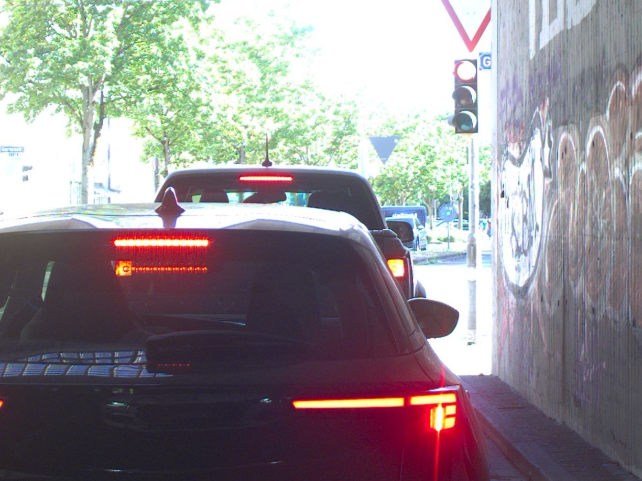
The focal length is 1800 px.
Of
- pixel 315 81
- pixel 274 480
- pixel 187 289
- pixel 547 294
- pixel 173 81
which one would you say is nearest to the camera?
pixel 274 480

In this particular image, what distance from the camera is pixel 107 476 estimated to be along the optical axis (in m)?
4.26

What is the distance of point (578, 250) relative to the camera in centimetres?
1184

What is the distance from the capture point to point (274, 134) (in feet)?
259

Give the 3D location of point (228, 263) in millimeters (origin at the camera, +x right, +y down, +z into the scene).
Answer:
(-249, 61, 4835)

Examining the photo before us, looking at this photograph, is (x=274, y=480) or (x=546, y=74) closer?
(x=274, y=480)

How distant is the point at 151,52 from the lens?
5844cm

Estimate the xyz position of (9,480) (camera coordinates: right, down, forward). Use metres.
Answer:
(-0.75, 0.57, 4.31)

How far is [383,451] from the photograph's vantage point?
436cm

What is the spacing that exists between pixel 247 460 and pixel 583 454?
6.73 meters

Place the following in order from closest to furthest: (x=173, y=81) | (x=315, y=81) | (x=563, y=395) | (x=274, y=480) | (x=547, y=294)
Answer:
1. (x=274, y=480)
2. (x=563, y=395)
3. (x=547, y=294)
4. (x=173, y=81)
5. (x=315, y=81)

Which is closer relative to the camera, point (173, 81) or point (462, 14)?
point (462, 14)

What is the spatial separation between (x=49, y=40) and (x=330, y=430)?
50899 millimetres

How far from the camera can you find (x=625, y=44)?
10.3 metres

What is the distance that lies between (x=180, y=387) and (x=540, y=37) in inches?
387

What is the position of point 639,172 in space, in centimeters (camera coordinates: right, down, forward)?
(174, -37, 982)

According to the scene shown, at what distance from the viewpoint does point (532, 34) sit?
47.0 ft

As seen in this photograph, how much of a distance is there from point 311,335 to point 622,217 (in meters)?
6.10

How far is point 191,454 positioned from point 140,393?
0.21m

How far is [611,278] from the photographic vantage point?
10.7 metres

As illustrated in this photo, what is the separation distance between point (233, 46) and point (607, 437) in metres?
57.9

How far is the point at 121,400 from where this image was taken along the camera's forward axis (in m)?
4.30

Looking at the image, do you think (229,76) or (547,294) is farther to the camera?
(229,76)
